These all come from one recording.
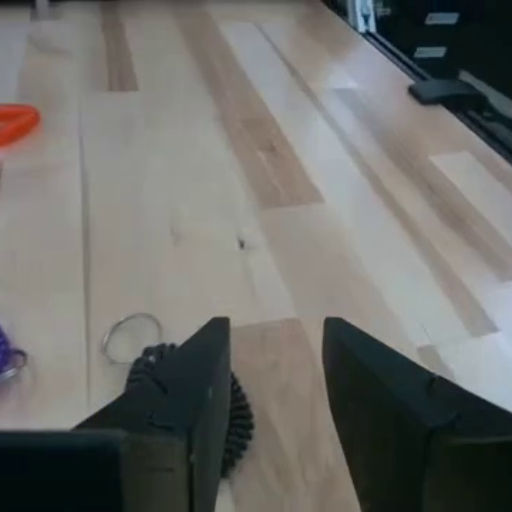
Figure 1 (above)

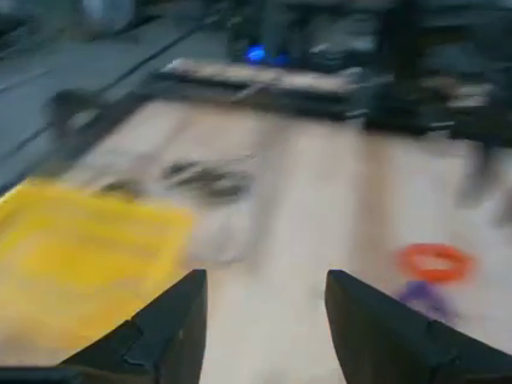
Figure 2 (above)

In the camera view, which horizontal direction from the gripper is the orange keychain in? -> right
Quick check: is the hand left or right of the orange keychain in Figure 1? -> right
